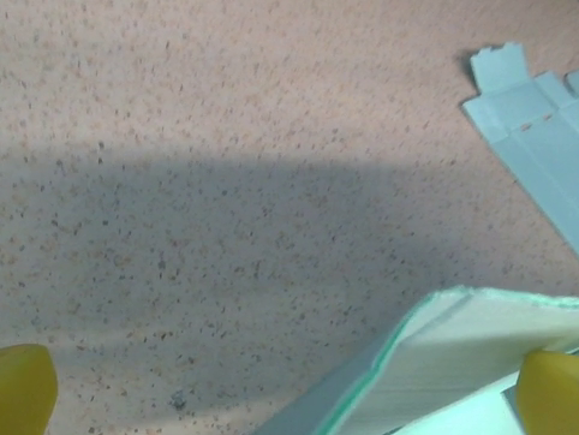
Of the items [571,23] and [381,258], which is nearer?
[381,258]

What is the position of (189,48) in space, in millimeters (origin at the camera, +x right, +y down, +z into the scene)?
(-75, -126, 342)

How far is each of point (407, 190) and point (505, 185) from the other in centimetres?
10.7

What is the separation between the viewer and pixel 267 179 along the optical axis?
12.30 inches

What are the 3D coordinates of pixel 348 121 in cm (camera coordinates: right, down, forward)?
(4.7, -7.6, 36.9)

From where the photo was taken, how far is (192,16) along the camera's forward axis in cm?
35.9

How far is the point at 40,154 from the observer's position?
26.1 cm

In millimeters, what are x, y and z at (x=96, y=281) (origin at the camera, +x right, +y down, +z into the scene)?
(-100, 33, 241)

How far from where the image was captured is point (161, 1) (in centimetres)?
35.5

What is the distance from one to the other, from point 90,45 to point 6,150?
3.94 inches

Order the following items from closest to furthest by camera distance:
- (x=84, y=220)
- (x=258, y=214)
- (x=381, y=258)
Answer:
(x=84, y=220), (x=258, y=214), (x=381, y=258)

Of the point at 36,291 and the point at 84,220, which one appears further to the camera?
the point at 84,220

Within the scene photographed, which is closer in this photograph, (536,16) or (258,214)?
(258,214)

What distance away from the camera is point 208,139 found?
0.310 metres

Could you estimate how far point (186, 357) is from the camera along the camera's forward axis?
241 mm

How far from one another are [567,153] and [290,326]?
357 mm

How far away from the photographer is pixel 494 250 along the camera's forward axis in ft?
1.186

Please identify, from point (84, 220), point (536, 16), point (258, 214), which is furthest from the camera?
point (536, 16)

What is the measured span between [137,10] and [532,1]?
0.527 metres

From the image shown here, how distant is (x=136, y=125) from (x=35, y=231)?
0.092 m

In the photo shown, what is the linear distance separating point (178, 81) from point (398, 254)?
7.67 inches

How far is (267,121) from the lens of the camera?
33.6 centimetres

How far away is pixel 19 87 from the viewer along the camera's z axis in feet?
0.904
